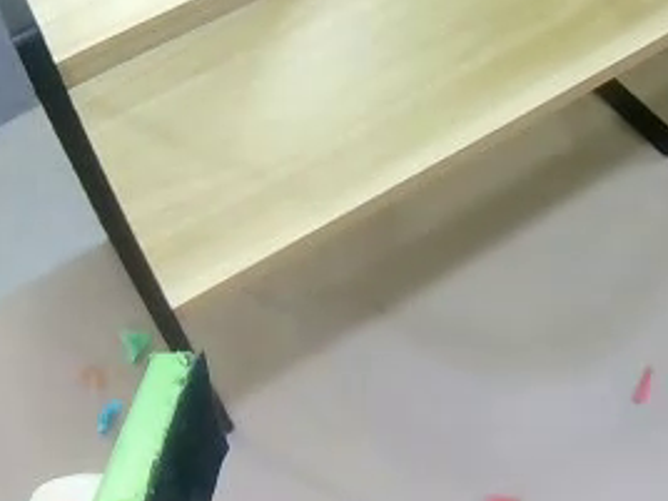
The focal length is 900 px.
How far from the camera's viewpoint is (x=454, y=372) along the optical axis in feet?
1.993

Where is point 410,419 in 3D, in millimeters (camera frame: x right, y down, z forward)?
(49, 113, 594)

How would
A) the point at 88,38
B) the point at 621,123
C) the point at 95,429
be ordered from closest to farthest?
the point at 88,38, the point at 95,429, the point at 621,123

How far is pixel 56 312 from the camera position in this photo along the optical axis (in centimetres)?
66.3

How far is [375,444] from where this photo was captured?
58.7 cm

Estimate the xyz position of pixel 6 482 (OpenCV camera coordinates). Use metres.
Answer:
(-0.230, 0.165, 0.595)

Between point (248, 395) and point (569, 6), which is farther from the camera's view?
point (248, 395)

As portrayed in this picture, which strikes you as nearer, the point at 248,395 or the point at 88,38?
the point at 88,38

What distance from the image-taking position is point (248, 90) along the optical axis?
54.9 centimetres

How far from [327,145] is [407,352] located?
17.3cm

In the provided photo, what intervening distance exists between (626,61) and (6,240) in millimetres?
1418

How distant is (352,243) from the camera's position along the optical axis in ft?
2.199

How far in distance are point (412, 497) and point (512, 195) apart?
0.246 m

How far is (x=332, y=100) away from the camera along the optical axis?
1.769 ft

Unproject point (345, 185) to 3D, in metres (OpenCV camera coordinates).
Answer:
(0.006, -0.036, 0.504)

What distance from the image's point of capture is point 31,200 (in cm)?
173.3

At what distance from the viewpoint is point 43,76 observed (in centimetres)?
31.9

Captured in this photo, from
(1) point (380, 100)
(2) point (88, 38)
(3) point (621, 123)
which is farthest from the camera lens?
(3) point (621, 123)

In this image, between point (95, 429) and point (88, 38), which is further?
point (95, 429)

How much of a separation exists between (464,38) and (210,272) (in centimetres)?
22.1

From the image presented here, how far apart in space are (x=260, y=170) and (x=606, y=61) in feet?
0.734

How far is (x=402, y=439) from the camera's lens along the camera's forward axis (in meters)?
0.587

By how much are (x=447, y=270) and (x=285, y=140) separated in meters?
0.184
